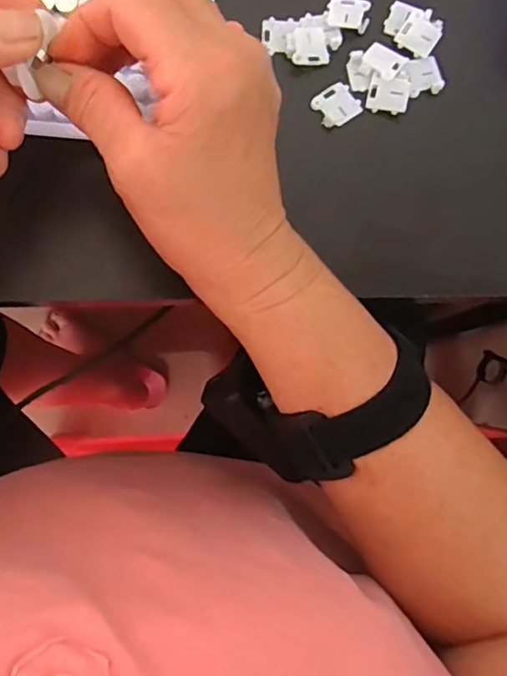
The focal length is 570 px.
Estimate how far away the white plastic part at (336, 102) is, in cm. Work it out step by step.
Edges: (321, 124), (360, 99)
True size ~ 2.4 cm
Size in pixels = sqrt((360 - 321)**2 + (124 - 99)**2) = 46 px
Depth = focal length * true size / size in pixels = 570 * 2.4 / 46 = 29.7 cm
